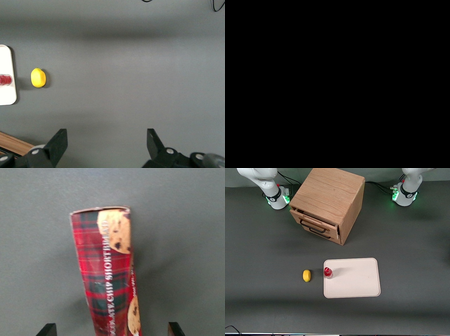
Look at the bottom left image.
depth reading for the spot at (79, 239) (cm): 14.8
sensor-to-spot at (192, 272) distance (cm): 23.0
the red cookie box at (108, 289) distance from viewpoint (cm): 14.7
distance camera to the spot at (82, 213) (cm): 14.0
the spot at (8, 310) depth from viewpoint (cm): 23.9
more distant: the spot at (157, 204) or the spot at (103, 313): spot at (157, 204)
